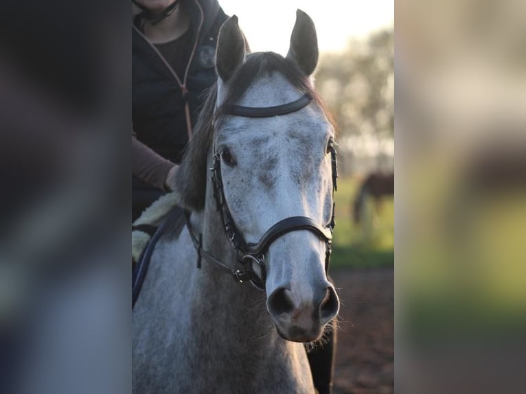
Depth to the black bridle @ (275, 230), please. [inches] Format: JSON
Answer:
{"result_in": 66.3}
